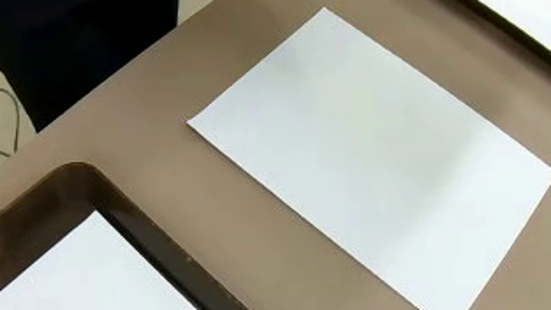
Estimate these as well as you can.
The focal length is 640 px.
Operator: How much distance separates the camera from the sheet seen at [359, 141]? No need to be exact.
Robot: 58 cm
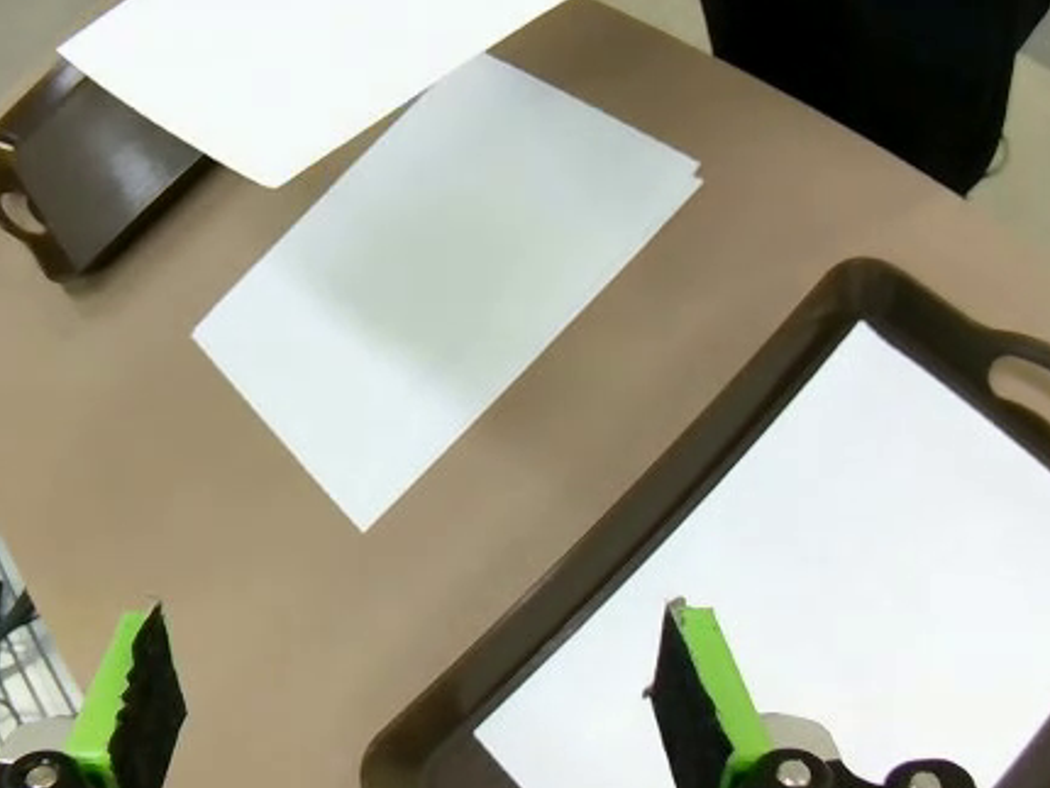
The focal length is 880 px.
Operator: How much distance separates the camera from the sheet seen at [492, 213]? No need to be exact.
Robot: 56 cm
